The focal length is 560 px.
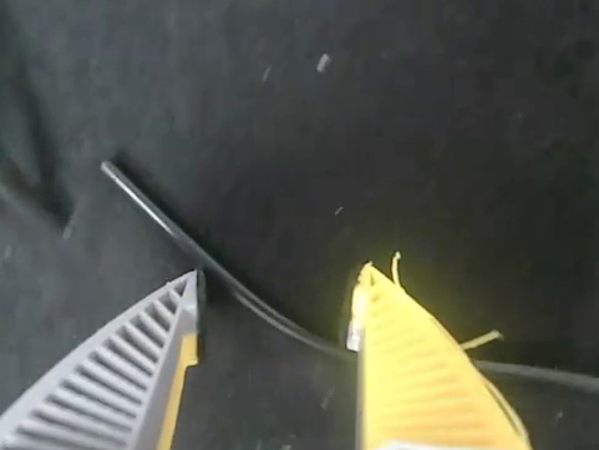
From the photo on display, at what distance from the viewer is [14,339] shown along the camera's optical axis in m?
0.116

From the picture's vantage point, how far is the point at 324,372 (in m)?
0.127

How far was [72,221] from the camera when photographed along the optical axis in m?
0.108

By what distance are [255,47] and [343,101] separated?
0.019m

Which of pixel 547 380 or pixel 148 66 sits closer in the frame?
pixel 148 66

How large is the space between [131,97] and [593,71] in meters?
0.085

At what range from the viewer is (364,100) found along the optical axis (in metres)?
0.105

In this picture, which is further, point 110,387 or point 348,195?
point 348,195

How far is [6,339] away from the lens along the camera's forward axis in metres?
0.116

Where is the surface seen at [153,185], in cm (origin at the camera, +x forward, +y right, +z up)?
(10.7, -2.8, 0.8)

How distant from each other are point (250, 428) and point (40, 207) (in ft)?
0.221

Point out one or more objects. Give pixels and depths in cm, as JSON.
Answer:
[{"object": "thin black lead", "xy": [163, 225], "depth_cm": 10.9}]

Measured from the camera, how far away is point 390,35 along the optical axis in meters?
0.101

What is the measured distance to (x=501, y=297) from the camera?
12.3cm

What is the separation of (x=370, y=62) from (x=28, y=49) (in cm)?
6.1

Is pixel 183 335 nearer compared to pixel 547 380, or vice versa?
pixel 183 335

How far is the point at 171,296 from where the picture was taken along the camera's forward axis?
0.112 m

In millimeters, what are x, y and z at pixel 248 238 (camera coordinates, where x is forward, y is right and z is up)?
(113, -10, -3)
